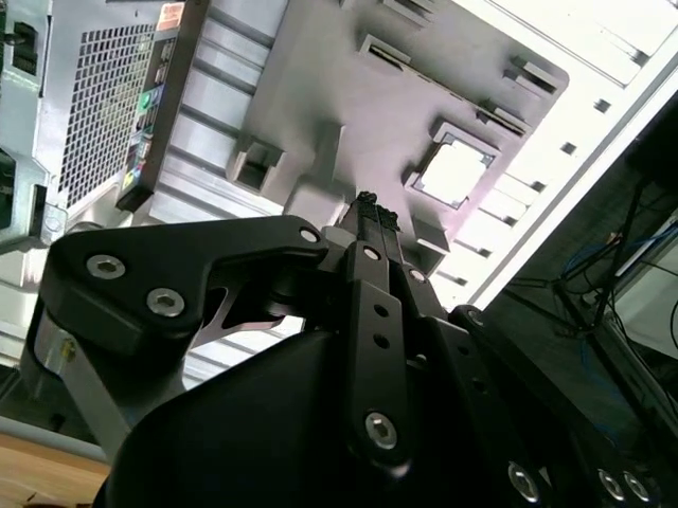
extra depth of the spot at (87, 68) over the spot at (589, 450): 5.0 in.
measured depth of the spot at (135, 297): 2.8 in.
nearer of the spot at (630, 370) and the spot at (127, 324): The spot at (127, 324).
